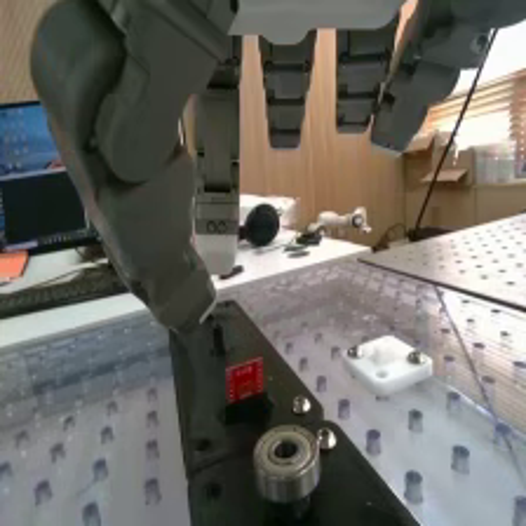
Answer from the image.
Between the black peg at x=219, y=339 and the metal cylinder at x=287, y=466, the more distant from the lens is the black peg.
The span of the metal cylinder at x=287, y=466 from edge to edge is 22 millimeters.
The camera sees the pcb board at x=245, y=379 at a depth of 163 millimeters.
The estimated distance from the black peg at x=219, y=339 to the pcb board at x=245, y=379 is 70 millimeters.
